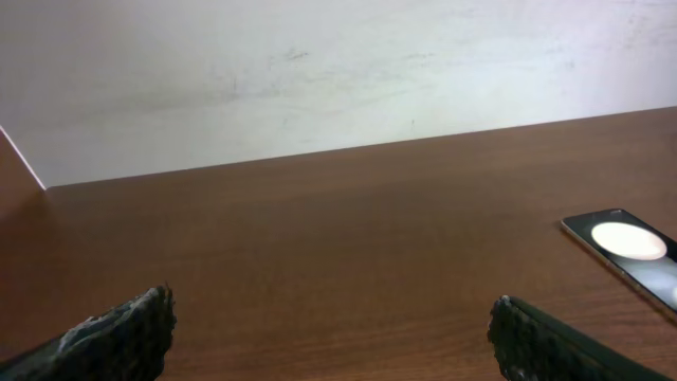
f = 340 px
Prompt: What's the distance between the gripper's fingertips and the phone at pixel (630, 247)? Answer in cm. Roughly is fine.
Response: 36 cm.

